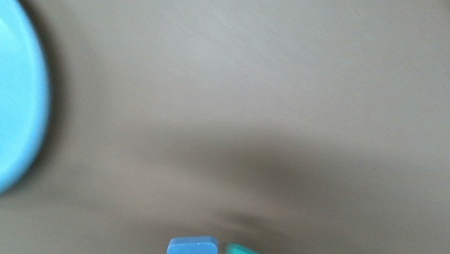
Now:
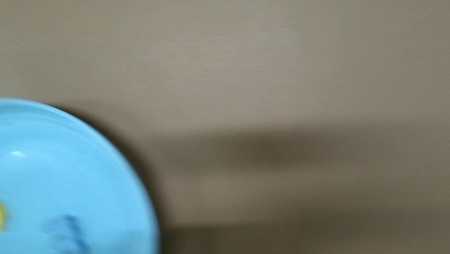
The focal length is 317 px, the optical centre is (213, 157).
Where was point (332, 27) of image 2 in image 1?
out of view
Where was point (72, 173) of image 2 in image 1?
out of view
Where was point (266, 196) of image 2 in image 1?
[157, 127]
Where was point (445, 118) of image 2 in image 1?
[330, 115]
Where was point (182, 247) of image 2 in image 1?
[70, 147]
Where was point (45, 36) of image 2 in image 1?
out of view
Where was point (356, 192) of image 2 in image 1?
[235, 153]
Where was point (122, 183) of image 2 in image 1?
[30, 63]
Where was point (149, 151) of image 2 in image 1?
[68, 47]
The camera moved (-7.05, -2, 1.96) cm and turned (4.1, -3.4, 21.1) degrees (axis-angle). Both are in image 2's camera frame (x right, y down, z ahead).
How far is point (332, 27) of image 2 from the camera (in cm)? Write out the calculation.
Match in image 1: out of view, so can't triangulate
Depth by eye ≈ 20.8 cm
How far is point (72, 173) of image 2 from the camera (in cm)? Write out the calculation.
Match in image 1: out of view, so can't triangulate
Depth by eye ≈ 23.8 cm
